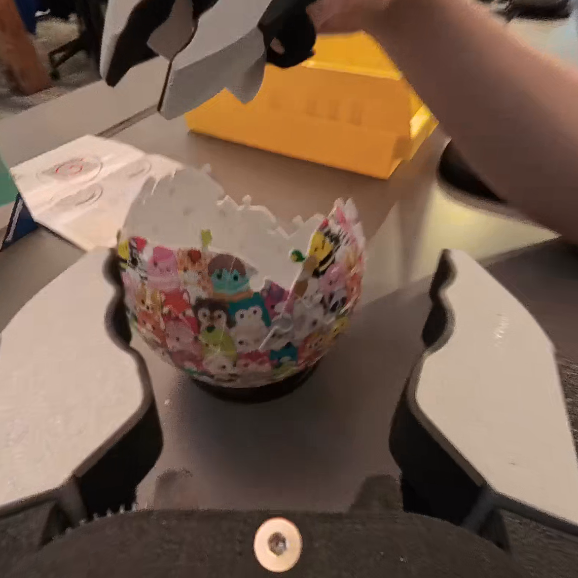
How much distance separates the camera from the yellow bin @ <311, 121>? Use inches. 15.6 inches
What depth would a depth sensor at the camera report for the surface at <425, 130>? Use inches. 15.6 inches
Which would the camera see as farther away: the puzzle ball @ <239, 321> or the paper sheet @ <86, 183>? The paper sheet
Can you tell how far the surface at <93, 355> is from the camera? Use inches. 3.2 inches
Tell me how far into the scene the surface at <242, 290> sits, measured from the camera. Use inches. 5.9 inches
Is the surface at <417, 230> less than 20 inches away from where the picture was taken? Yes
